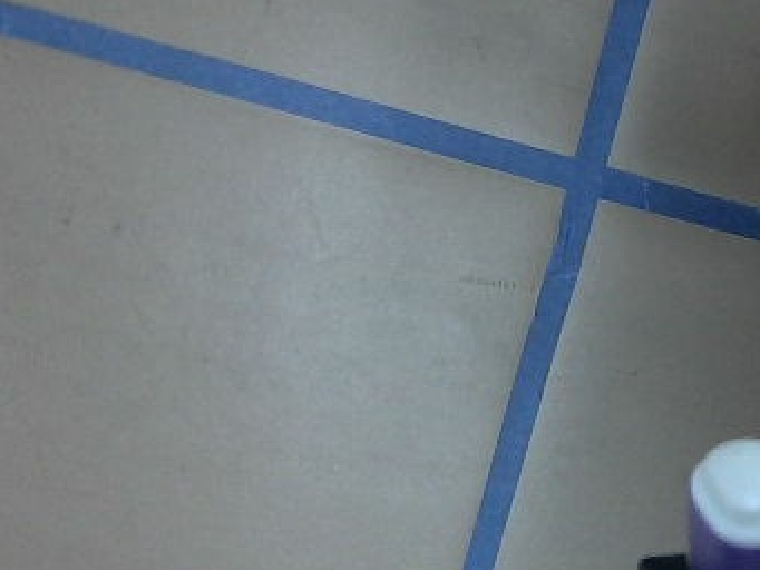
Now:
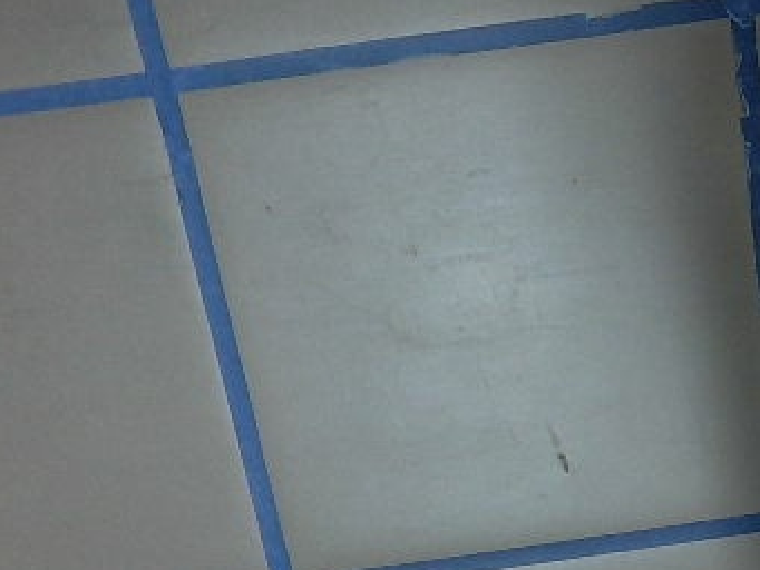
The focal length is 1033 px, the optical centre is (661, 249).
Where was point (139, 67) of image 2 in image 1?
[568, 154]
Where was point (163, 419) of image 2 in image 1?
[372, 556]
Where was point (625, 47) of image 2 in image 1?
out of view
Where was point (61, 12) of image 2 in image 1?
[509, 43]
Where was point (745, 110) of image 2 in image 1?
out of view
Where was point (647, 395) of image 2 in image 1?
out of view
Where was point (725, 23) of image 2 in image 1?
out of view
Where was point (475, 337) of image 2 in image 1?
out of view
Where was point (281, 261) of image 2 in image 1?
[617, 437]
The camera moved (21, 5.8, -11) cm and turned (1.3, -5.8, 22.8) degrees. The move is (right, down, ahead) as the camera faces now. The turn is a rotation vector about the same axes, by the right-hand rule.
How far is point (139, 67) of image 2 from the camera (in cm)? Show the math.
In image 1: (568, 154)
Lens distortion: small
Without the rotation = (568, 154) rotated by (-1.3, 5.8, -22.8) degrees = (645, 200)
Shift in x = 645 - 139 = 506 px
Pixels from centre = 645 - 661 = -16 px
Depth = (focal length · move right - pixels from centre · move ahead) / shift = (1033 · 21 - (-16) · (-11)) / 506 = (21693 - 176) / 506 = 21517 / 506 = 42.5 cm
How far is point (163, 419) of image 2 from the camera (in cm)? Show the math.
In image 1: (372, 556)
Lens distortion: small
Without the rotation = (372, 556) rotated by (-1.3, 5.8, -22.8) degrees = (621, 643)
Shift in x = 621 - 163 = 458 px
Pixels from centre = 621 - 661 = -40 px
Depth = (focal length · move right - pixels from centre · move ahead) / shift = (1033 · 21 - (-40) · (-11)) / 458 = (21693 - 440) / 458 = 21253 / 458 = 46.4 cm
